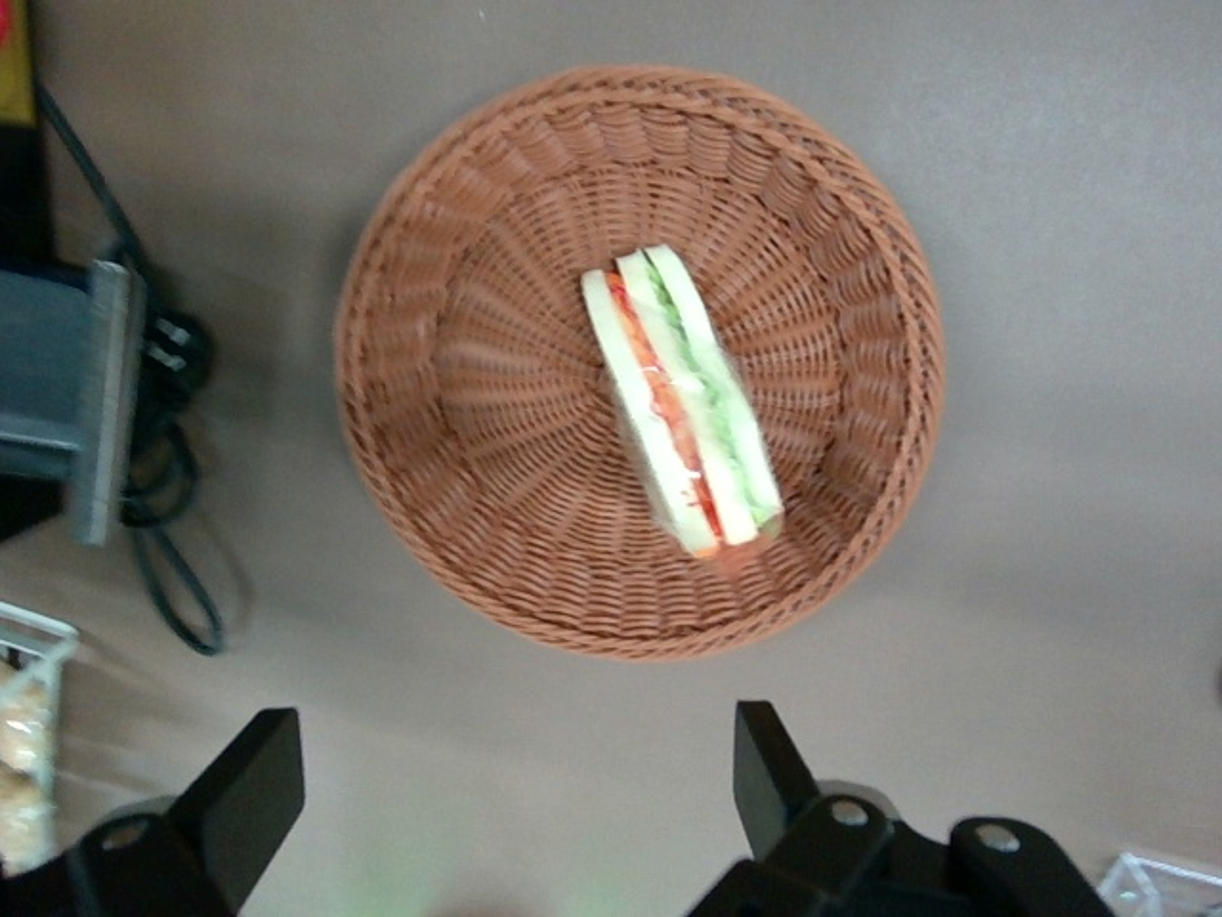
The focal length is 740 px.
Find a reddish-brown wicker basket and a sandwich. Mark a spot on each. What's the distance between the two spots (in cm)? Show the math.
Reddish-brown wicker basket: at (480, 383), depth ~ 40.5 cm
Sandwich: at (682, 425), depth ~ 31.0 cm
Difference across the image ~ 10.6 cm
Depth difference = 40.5 - 31.0 = 9.5 cm
Total distance = sqrt(difference across the image**2 + depth difference**2) = sqrt(10.6**2 + 9.5**2) = 14.2 cm
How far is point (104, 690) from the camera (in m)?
0.533
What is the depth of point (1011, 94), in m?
0.344
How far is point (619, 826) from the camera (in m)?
0.529
